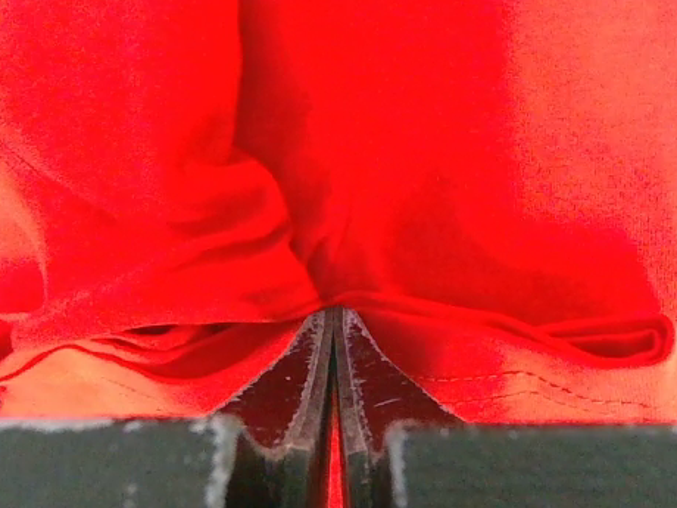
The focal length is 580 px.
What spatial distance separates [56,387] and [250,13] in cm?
13.7

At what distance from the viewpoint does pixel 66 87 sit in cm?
13.7

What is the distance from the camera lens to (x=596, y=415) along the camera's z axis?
5.61 inches

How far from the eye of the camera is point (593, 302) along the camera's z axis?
0.142 m

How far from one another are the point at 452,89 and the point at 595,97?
3.1 cm

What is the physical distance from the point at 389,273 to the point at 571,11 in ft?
0.239

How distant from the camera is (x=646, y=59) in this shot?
120 millimetres

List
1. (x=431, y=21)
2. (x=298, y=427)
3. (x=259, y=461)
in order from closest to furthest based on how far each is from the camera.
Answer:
(x=259, y=461)
(x=298, y=427)
(x=431, y=21)

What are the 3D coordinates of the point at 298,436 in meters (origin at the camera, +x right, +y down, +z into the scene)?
(-0.005, 0.022, 0.070)

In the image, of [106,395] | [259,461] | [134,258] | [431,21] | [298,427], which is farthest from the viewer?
[106,395]

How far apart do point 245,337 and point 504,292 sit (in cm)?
7.1

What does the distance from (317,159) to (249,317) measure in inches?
1.73

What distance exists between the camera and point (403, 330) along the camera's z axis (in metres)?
0.147

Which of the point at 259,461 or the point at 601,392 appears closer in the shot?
the point at 259,461

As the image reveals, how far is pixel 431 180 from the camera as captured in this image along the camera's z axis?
141mm

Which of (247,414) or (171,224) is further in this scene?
(171,224)

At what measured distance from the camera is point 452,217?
143 millimetres

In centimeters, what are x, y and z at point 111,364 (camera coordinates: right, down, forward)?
(-6.7, 3.2, 16.8)

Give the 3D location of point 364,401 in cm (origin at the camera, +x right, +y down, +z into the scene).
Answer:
(0.4, 2.2, 8.6)

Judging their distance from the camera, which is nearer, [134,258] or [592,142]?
[592,142]

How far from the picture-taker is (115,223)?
15.0cm

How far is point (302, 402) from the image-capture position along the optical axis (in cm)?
8.5

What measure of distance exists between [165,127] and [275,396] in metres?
0.075
